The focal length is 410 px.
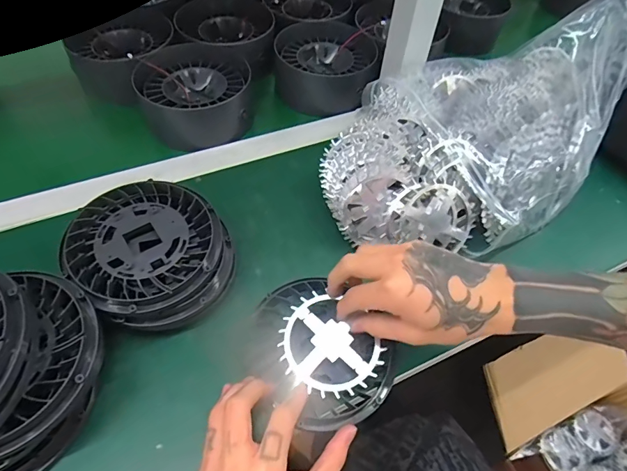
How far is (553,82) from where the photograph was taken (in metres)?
0.553

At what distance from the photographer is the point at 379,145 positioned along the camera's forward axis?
0.430 m

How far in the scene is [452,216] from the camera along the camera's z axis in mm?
421

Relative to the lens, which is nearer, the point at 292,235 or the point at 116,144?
the point at 292,235

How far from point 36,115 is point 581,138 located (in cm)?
128.9

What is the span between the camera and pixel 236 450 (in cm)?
27.1

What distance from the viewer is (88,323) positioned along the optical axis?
12.20 inches

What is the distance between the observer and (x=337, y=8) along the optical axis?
0.675 meters

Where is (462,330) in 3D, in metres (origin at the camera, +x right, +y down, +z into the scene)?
(0.107, 0.068, 0.296)

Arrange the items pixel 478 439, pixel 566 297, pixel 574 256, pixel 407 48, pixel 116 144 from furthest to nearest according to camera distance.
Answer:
pixel 478 439
pixel 116 144
pixel 574 256
pixel 407 48
pixel 566 297

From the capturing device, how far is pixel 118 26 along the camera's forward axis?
0.613 meters

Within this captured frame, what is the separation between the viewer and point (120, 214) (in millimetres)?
378

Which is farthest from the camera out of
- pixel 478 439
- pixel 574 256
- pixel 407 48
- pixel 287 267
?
pixel 478 439

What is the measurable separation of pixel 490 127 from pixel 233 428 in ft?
1.290

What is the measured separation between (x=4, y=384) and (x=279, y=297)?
206 millimetres

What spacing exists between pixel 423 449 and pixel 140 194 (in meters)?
0.388

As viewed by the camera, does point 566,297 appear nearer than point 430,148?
Yes

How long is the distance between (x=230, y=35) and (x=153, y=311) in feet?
1.639

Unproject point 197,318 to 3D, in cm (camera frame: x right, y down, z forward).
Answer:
(-10.5, 7.5, 37.4)

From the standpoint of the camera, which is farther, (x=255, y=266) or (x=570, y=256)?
(x=570, y=256)

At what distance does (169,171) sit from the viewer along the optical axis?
1.607 feet

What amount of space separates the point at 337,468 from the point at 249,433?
0.072 m

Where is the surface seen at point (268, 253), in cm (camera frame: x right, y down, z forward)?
(-4.6, 1.8, 42.1)
